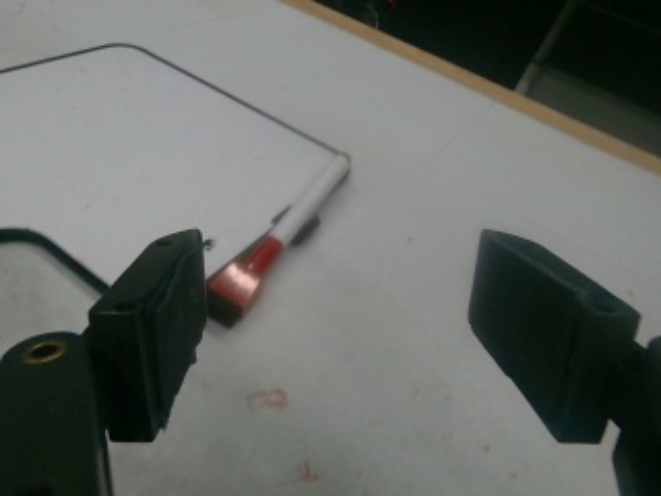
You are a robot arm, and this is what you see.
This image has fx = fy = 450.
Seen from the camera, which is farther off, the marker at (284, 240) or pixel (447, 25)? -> pixel (447, 25)
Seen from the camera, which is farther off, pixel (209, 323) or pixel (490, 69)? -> pixel (490, 69)
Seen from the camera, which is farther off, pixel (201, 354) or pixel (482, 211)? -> pixel (482, 211)
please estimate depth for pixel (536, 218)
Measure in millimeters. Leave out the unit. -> 281
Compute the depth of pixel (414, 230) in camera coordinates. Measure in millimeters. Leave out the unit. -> 246
